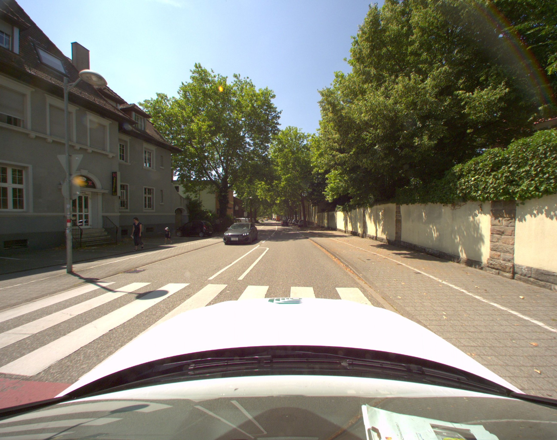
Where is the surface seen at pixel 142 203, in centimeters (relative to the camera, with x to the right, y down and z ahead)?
(-1212, -127, 1805)

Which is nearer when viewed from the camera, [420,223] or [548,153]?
[548,153]

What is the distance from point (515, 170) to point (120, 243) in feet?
61.3

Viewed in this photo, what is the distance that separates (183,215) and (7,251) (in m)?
14.0

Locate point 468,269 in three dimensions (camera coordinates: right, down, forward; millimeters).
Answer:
(5196, 1388, 5824)

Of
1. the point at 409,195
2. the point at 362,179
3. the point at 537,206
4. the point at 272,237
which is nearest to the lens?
the point at 537,206

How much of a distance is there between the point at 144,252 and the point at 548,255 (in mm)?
13567

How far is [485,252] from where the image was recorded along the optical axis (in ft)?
18.6

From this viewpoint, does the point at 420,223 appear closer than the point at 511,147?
No

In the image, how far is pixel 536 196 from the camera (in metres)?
4.35

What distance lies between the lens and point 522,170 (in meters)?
4.44

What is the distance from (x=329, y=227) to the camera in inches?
1221

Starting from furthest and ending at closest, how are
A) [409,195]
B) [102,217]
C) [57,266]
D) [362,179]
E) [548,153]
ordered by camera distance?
[102,217]
[362,179]
[409,195]
[57,266]
[548,153]

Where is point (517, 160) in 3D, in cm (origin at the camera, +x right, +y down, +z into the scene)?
(513, -126, 454)

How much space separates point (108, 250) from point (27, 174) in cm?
777

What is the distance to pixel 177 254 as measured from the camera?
380 inches

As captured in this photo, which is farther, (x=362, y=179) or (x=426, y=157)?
(x=362, y=179)

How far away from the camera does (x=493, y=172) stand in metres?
5.11

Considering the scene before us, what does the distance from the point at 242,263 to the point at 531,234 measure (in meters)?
7.56

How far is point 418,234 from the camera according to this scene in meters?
8.79

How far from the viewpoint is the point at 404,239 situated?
996 centimetres

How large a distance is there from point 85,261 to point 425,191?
13.7 m

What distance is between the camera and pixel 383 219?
41.2 feet
